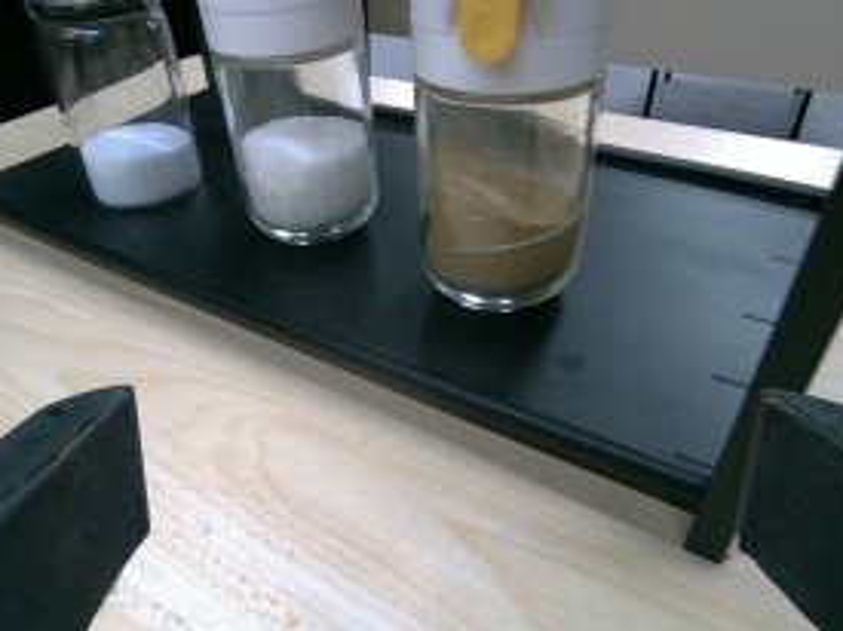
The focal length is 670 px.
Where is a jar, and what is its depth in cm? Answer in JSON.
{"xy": [286, 44], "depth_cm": 23.2}
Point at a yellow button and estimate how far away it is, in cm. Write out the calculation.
Location: (482, 50)
Edge pixels: (461, 32), (516, 32)
Apparent size = 516 - 461 = 55 px
True size ~ 1.4 cm
Distance = focal length * true size / apparent size = 670 * 1.4 / 55 = 17.1 cm
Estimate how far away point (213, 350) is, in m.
0.257
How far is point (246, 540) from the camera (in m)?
0.189
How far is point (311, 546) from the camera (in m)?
0.187
